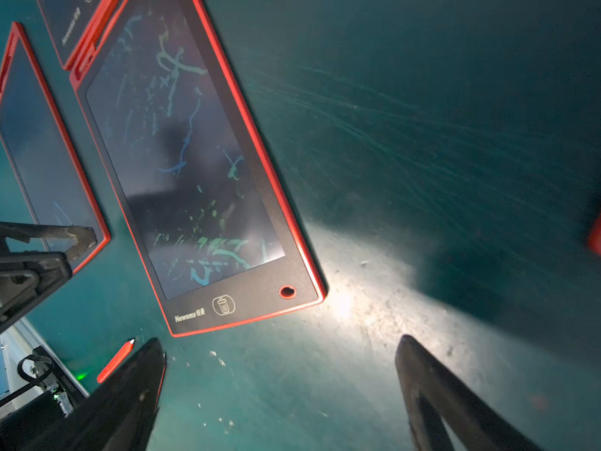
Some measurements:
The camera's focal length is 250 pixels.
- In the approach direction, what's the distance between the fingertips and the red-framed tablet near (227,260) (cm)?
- 7.3 cm.
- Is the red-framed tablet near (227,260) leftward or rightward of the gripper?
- Left.
